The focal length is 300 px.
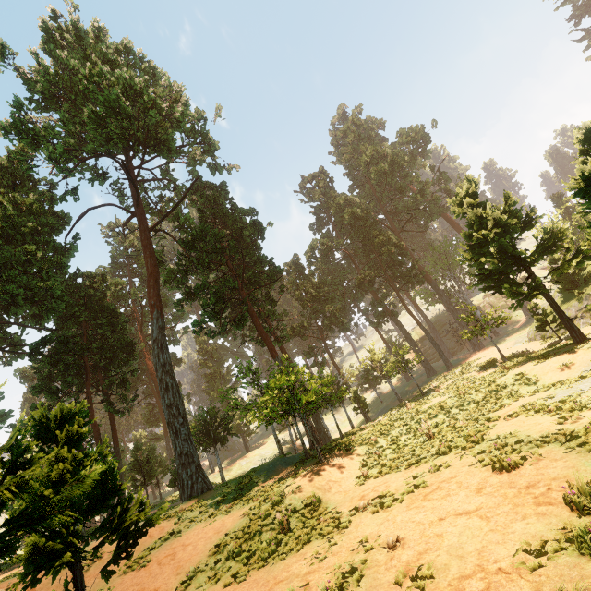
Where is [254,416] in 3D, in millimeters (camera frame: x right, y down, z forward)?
(-2238, 6563, 16094)

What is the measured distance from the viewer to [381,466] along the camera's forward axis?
12969 millimetres

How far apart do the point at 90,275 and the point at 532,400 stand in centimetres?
3842

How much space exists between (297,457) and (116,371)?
2135 centimetres

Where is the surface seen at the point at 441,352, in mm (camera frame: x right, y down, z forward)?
(17290, 6709, 34906)

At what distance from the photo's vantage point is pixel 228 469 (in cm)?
3691

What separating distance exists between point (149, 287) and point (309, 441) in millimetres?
18235

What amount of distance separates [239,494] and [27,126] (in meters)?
32.3

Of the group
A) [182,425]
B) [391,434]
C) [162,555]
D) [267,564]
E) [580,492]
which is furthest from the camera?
[182,425]

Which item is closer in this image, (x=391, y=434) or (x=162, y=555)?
(x=162, y=555)

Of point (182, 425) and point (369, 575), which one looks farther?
point (182, 425)

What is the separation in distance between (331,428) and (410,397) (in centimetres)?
1521

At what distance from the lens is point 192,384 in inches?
2916

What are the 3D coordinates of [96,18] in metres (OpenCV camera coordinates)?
(-21.48, -29.85, 31.89)

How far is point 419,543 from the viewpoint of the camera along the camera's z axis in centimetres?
641

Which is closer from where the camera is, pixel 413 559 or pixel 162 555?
pixel 413 559

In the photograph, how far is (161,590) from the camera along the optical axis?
9961 millimetres

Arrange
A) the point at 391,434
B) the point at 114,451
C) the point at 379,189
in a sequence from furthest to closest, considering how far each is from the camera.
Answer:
the point at 379,189
the point at 114,451
the point at 391,434

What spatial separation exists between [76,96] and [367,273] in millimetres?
36231

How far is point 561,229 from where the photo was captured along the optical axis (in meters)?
17.2

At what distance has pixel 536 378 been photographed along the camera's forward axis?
1402 cm

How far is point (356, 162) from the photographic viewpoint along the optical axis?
4875 cm

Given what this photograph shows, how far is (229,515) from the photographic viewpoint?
43.6ft
